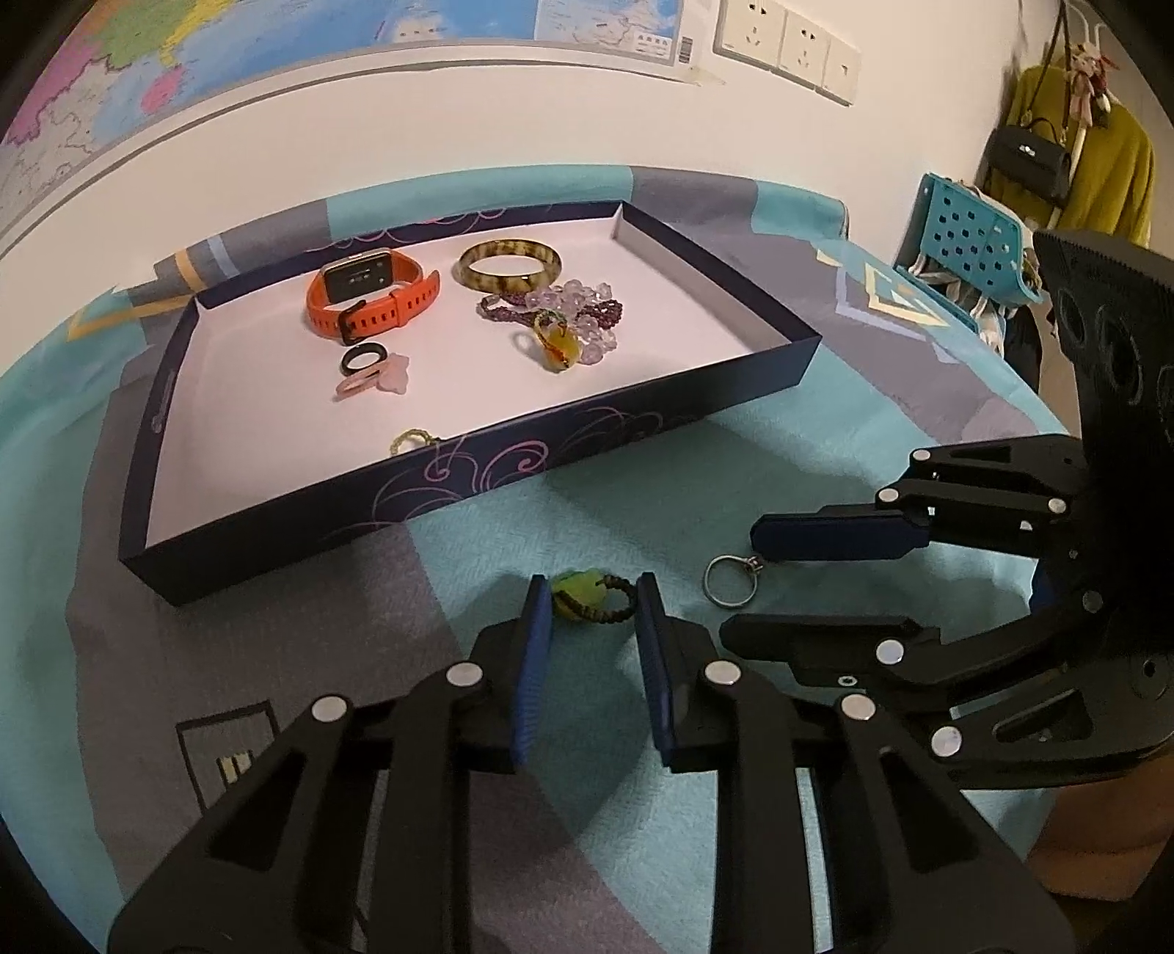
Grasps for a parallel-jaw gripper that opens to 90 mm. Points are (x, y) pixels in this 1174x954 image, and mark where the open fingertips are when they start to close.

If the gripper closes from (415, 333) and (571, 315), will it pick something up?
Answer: No

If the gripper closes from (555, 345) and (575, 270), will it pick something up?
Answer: No

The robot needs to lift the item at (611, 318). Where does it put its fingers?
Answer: [[508, 352], [639, 314]]

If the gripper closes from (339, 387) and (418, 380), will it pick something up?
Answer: No

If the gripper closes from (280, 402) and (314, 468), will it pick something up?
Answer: No

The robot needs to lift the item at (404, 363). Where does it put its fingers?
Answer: [[363, 363], [394, 407]]

